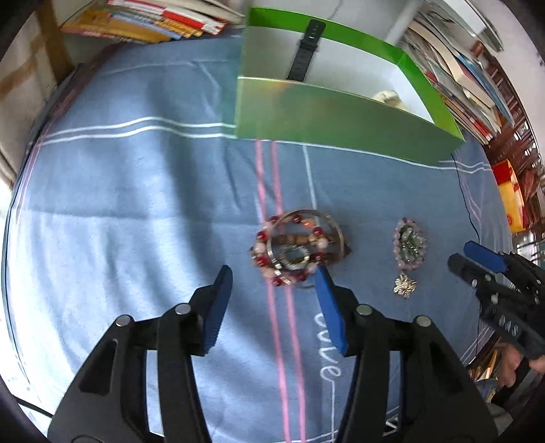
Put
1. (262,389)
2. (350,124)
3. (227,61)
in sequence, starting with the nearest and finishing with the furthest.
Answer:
(262,389) → (350,124) → (227,61)

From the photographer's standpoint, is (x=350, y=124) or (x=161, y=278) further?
(x=350, y=124)

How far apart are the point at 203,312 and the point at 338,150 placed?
195mm

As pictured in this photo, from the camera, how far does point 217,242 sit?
15.6 centimetres

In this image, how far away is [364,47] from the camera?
9.20 inches

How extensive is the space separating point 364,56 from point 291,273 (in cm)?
35.7

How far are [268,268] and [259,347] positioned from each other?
0.06m

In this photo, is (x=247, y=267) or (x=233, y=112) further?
(x=233, y=112)

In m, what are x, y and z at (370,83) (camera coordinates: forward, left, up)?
(0.265, -0.160, 0.218)

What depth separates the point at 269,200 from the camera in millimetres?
174

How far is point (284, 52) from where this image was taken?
0.805 ft

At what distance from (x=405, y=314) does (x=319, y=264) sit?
0.12m

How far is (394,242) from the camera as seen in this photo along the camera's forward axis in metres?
0.18

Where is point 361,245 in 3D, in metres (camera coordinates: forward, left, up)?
(0.177, -0.080, -0.026)

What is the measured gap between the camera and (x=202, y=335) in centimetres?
6.6

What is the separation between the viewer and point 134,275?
13.5cm

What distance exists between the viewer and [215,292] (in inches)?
3.44

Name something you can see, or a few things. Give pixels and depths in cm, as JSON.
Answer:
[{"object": "green box", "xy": [341, 116], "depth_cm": 15.8}]
